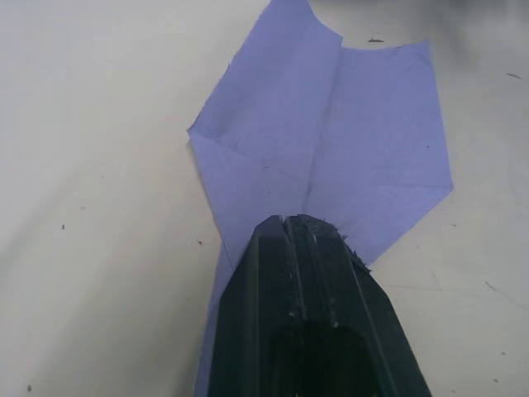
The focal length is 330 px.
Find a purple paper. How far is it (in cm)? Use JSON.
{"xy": [315, 127], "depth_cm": 12.0}
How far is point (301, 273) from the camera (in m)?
0.063
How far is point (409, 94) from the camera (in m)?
0.129
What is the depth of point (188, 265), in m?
0.098
